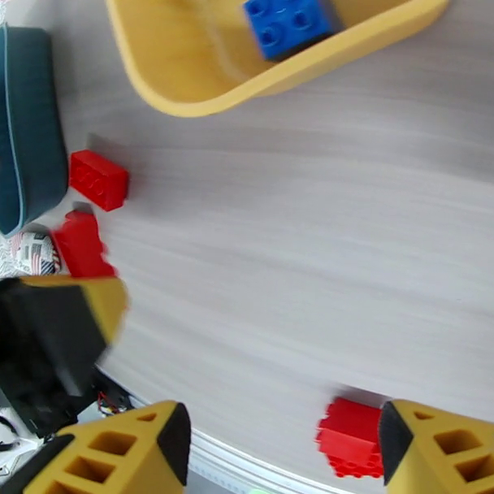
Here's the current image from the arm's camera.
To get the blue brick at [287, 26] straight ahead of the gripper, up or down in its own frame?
It's up.
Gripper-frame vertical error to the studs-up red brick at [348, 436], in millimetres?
The gripper should go 113 mm down.
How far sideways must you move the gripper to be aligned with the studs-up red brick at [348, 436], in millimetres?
From here, 36 mm right.
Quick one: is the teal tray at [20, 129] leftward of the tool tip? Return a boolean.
True
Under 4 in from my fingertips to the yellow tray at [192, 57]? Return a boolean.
False
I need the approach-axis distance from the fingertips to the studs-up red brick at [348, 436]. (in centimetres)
Roughly 6.2 cm ahead of the tips.
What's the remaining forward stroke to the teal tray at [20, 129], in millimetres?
186 mm in the pointing direction.
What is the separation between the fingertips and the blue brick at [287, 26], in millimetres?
My estimate: 142 mm.
